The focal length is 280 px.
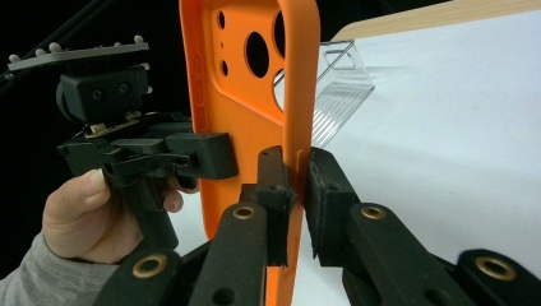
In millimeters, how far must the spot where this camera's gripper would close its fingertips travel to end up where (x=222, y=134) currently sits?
42

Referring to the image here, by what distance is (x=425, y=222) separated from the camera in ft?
0.712

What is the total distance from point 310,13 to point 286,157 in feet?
0.137

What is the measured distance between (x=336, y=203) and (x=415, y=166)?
0.217m

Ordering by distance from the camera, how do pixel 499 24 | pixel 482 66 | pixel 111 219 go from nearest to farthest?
1. pixel 111 219
2. pixel 482 66
3. pixel 499 24

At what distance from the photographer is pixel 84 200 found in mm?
164

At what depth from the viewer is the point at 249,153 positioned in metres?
0.130

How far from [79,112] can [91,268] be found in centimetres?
12.8

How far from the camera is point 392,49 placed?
0.411m

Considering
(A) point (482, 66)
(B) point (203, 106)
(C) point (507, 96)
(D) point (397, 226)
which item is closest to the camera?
(D) point (397, 226)

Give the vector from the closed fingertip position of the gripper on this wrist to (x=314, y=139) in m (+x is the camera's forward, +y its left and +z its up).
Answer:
(0.264, -0.052, 0.024)

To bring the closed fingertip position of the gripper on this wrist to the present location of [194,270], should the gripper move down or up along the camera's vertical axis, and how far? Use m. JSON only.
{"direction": "down", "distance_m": 0.020}

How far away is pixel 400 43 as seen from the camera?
1.336ft

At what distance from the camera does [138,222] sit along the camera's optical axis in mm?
214

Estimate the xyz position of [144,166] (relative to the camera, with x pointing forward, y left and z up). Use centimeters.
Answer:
(15.2, 6.9, -0.8)

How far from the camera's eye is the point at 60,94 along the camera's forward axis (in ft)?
0.600

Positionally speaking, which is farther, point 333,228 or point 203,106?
point 203,106

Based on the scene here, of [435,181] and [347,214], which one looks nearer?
[347,214]

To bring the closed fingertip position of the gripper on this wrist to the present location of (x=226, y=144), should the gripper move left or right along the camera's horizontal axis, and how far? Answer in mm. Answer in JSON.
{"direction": "left", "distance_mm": 30}

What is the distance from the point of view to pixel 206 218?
17.6 cm

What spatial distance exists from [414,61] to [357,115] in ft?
0.335

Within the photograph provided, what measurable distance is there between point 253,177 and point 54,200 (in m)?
0.138

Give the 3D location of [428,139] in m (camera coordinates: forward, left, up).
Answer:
(0.267, -0.153, 0.012)

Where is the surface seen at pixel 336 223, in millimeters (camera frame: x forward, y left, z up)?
(76, -18, -19)

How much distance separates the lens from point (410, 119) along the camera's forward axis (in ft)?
0.976

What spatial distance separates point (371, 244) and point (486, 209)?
0.639 ft

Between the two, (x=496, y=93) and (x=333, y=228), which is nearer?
(x=333, y=228)
